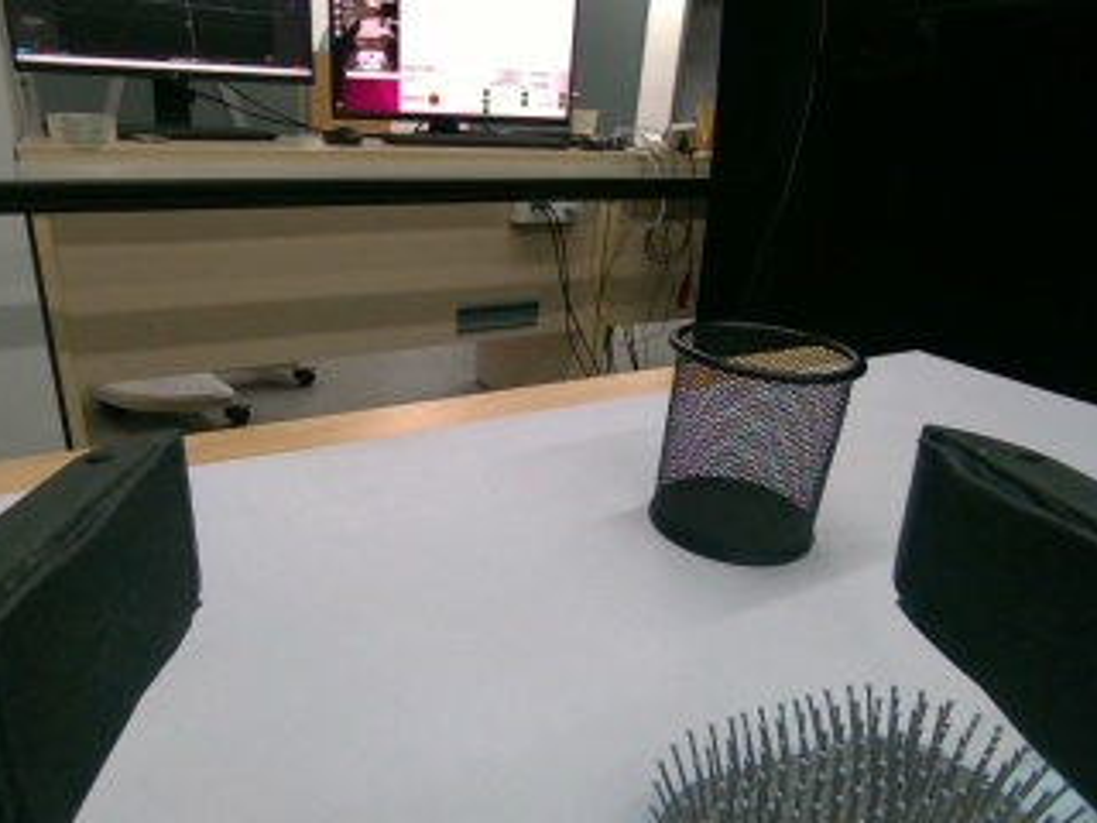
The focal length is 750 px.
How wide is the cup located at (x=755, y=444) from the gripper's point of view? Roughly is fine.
Width-wise, the cup located at (x=755, y=444) comes in at 79 millimetres.
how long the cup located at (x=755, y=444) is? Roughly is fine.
The longest visible dimension of the cup located at (x=755, y=444) is 127 millimetres.
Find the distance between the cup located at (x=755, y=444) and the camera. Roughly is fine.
Along the camera's viewing axis, the cup located at (x=755, y=444) is 339 millimetres out.
